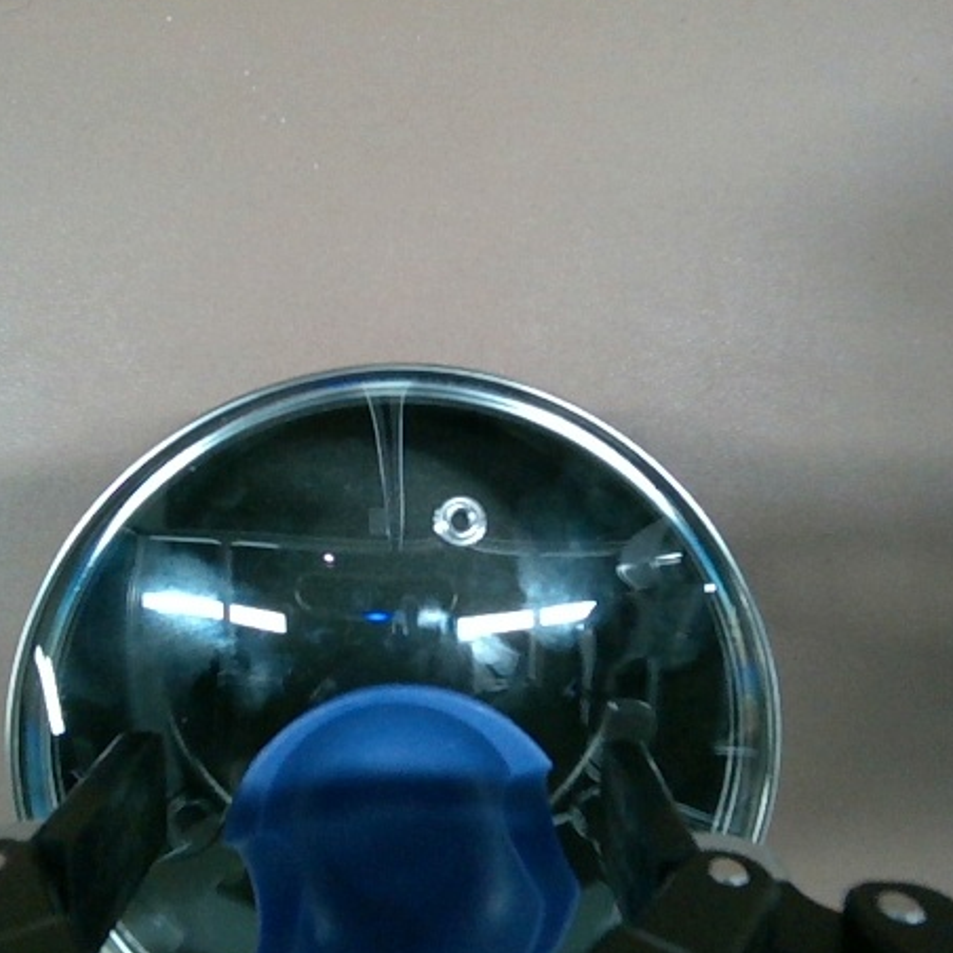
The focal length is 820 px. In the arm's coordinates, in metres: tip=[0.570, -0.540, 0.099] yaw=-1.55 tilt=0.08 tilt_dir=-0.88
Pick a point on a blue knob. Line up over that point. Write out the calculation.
Blue knob: at (389, 823)
Going straight down, the gripper lands at: (383, 792)
Error right in the image ≈ 0.001 m
Error up in the image ≈ 0.008 m, after correcting for the viewing angle (in raw pixels, the point is below the landing spot)
Image right, in the arm's axes = (cos(yaw), sin(yaw)) = (cos(-1.55), sin(-1.55)) = (0.021, -1.000)
Image up, in the arm's axes = (-sin(yaw), cos(yaw)) = (1.000, 0.021)
Move = error right × image right + error up × image up = 0.001 × (0.021, -1.000) + 0.008 × (1.000, 0.021) = (0.008, -0.001) m
New position = tip + move = (0.570, -0.540) + (0.008, -0.001) = (0.578, -0.541) m
Length of the move = √(0.008² + (-0.001)²) = 0.008 m
Already lined up (within 0.02 m)? 0.008 < 0.02, so yes
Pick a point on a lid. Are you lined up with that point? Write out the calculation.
Lid: at (359, 528)
Going straight down, the gripper lands at: (383, 792)
Error right in the image ≈ -0.004 m
Error up in the image ≈ 0.051 m
Image right, in the arm's axes = (cos(yaw), sin(yaw)) = (cos(-1.55), sin(-1.55)) = (0.021, -1.000)
Image up, in the arm's axes = (-sin(yaw), cos(yaw)) = (1.000, 0.021)
Move = error right × image right + error up × image up = -0.004 × (0.021, -1.000) + 0.051 × (1.000, 0.021) = (0.051, 0.005) m
New position = tip + move = (0.570, -0.540) + (0.051, 0.005) = (0.621, -0.535) m
Length of the move = √(0.051² + 0.005²) = 0.051 m
Lined up (within 0.02 m)? 0.051 ≥ 0.02, so no
